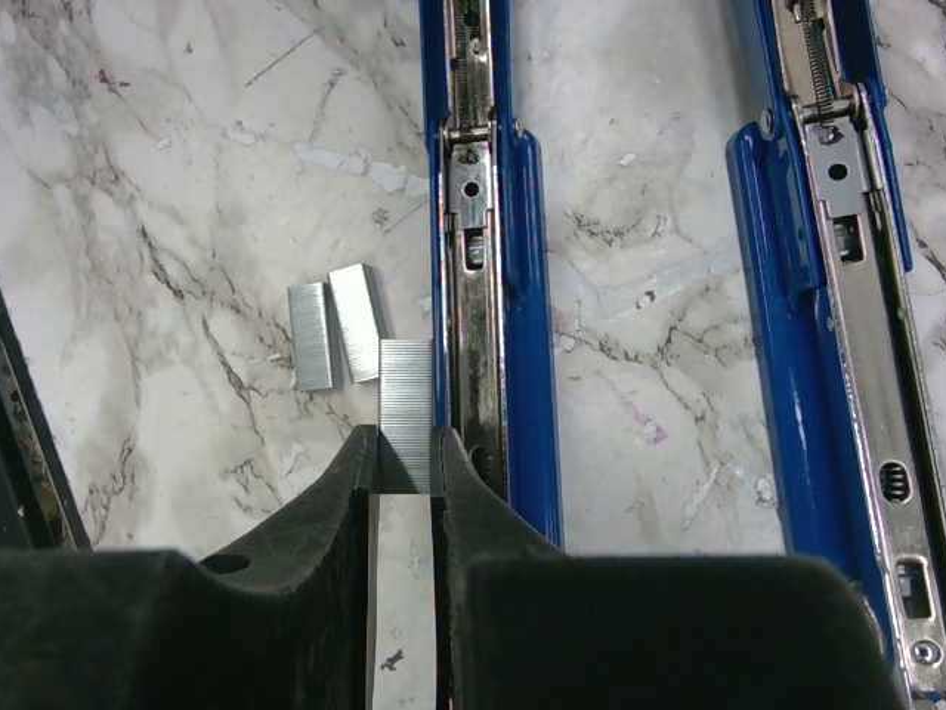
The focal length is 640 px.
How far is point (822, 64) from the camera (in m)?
0.148
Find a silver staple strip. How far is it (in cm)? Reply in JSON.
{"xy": [351, 280], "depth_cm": 19.5}
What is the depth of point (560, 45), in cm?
18.7
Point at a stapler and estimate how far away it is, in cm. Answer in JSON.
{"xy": [825, 247], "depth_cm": 14.7}
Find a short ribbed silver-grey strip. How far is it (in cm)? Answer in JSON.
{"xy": [402, 354], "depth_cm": 15.1}
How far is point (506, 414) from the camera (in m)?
0.165
